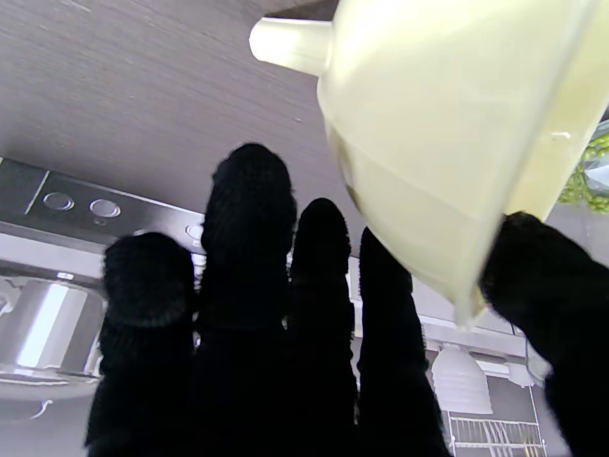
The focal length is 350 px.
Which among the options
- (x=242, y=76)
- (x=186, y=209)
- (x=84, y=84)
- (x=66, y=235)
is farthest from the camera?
(x=186, y=209)

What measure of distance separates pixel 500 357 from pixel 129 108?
24.15 inches

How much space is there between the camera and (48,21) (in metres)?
0.150

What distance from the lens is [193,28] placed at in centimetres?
14.5

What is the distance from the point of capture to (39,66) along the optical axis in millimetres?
182

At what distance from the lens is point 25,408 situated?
0.272 metres

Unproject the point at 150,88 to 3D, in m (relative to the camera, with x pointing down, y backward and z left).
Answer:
(-0.078, -0.187, 0.086)

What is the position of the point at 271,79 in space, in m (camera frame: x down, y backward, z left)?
(-0.073, -0.168, 0.016)

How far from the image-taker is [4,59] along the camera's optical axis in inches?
7.09

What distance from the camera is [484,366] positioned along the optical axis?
534 millimetres

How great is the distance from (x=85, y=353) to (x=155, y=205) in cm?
16.3

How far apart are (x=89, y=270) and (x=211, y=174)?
164 mm

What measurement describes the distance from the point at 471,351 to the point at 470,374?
38 millimetres

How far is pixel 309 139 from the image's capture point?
21.6cm

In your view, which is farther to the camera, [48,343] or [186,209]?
[186,209]

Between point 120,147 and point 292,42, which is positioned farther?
point 120,147

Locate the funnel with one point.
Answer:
(439, 127)

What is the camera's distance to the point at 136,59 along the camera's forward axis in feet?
0.546
